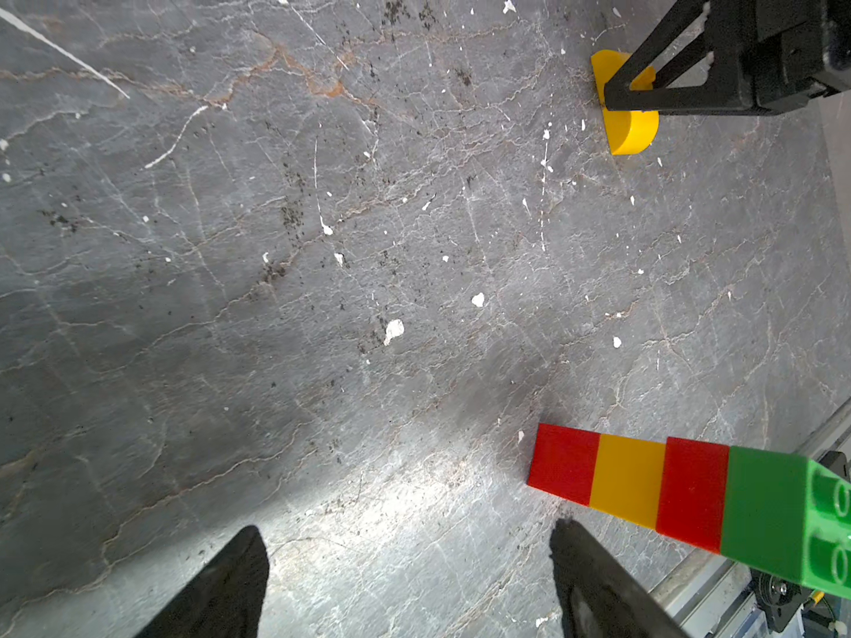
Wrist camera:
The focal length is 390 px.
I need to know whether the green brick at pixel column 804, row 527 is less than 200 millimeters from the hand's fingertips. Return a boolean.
true

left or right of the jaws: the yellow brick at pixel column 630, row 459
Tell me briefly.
Right!

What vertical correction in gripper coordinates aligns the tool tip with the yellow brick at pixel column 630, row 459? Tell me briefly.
The gripper should go 29 millimeters down.

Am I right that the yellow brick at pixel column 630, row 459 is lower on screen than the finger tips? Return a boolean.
False.

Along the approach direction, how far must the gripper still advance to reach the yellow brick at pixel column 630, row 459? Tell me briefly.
Still 59 millimeters.

